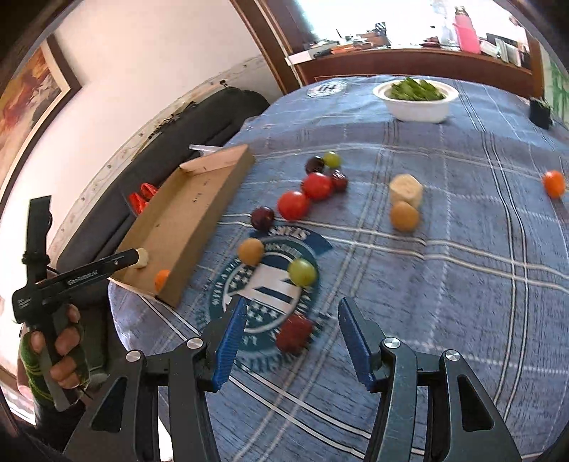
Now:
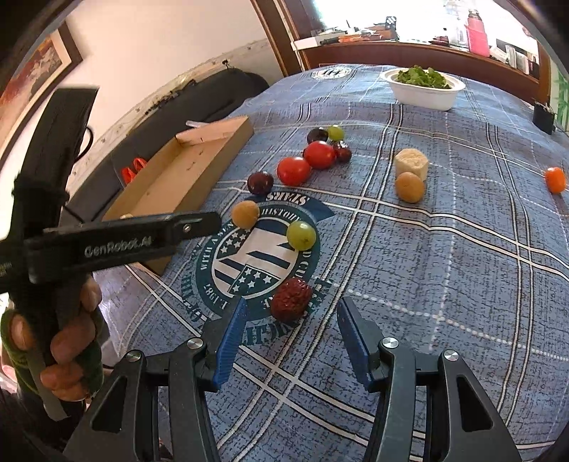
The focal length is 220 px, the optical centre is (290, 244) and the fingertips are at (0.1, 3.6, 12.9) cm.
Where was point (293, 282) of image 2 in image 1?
[296, 316]
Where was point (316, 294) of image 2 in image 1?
[317, 327]
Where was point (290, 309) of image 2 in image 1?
[294, 340]
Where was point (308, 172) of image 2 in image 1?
[307, 205]
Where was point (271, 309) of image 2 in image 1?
[277, 340]
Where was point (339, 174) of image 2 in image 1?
[337, 205]
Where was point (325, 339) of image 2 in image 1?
[326, 367]
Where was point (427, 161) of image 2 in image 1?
[421, 186]
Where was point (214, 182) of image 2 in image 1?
[220, 215]
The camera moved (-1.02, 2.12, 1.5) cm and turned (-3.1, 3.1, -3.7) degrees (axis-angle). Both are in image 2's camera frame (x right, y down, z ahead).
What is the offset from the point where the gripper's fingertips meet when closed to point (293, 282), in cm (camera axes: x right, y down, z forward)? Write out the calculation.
In image 1: (296, 316)
Lens distortion: too large to triangulate
Estimated depth ≈ 14.4 cm
Right of the camera = (x − centre x) × depth / focal length = (293 − 290) × 14.4 / 220 = 0.2 cm
Down from the camera = (y − centre y) × depth / focal length = (282 − 244) × 14.4 / 220 = 2.5 cm
Offset = (right, down, depth) − fingertips = (0.2, 2.5, 14.4) − (0.1, 3.6, 12.9) = (0.1, -1.1, 1.5) cm
If I closed now, would that point be between the fingertips? no
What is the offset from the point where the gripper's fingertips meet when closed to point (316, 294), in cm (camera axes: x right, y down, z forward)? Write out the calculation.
In image 1: (317, 327)
Lens distortion: too large to triangulate
Estimated depth ≈ 15.1 cm
Right of the camera = (x − centre x) × depth / focal length = (316 − 290) × 15.1 / 220 = 1.8 cm
Down from the camera = (y − centre y) × depth / focal length = (294 − 244) × 15.1 / 220 = 3.4 cm
Offset = (right, down, depth) − fingertips = (1.8, 3.4, 15.1) − (0.1, 3.6, 12.9) = (1.7, -0.2, 2.2) cm
If I closed now, would that point be between the fingertips? no
